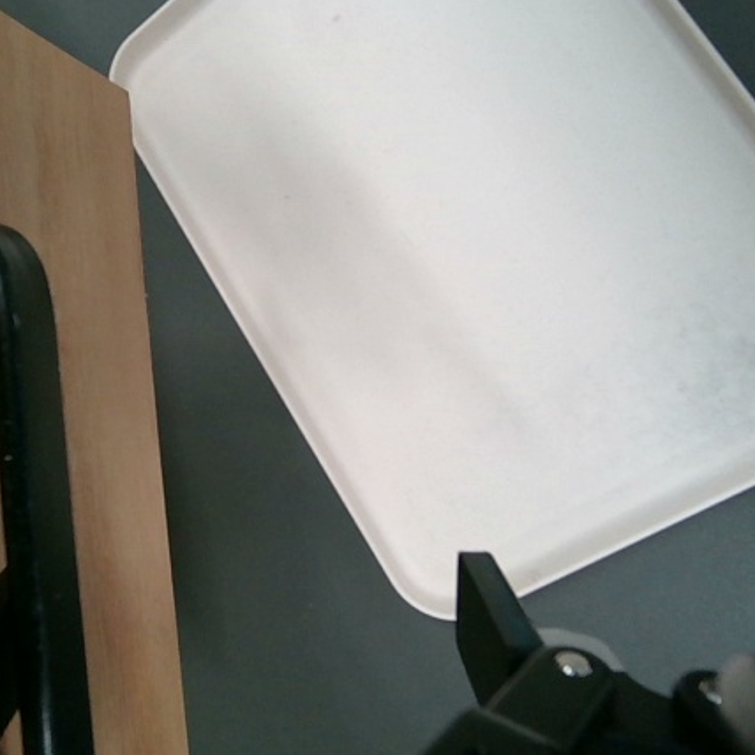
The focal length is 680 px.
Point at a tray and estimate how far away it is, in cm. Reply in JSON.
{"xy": [528, 265], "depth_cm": 34.8}
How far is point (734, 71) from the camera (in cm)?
31.4
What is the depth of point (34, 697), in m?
0.11
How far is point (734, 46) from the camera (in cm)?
31.4
